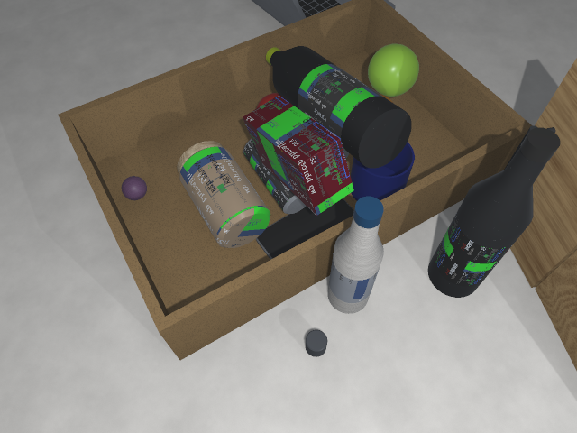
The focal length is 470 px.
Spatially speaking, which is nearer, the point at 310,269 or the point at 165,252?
the point at 310,269

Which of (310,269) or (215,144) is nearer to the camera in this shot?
(310,269)

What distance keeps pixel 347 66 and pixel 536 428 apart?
27.48 inches

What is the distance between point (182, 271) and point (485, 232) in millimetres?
426

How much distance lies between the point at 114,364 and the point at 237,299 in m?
0.20

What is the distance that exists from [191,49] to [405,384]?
765 millimetres

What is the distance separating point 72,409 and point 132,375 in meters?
0.08

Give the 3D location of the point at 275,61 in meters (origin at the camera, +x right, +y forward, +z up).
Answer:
(-0.021, 0.762, 0.251)

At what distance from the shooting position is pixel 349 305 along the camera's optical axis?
0.65 meters

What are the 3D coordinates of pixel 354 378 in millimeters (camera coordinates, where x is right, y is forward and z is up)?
(88, 626, -215)

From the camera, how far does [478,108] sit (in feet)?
2.50

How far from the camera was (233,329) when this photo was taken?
661 mm

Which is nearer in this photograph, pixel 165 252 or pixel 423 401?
pixel 423 401

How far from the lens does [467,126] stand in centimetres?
80.4

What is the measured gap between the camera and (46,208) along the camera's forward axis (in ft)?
2.54

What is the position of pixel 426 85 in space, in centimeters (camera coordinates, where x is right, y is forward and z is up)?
(25.0, 84.8, 23.7)

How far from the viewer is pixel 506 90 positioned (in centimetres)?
90.9

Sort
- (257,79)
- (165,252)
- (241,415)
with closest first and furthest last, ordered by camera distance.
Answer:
(241,415) → (165,252) → (257,79)

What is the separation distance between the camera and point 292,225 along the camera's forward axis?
739 millimetres

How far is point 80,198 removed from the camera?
0.78 metres

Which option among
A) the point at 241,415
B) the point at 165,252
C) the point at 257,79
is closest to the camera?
the point at 241,415

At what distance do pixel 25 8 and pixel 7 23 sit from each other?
2.34 inches

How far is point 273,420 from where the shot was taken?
599 millimetres
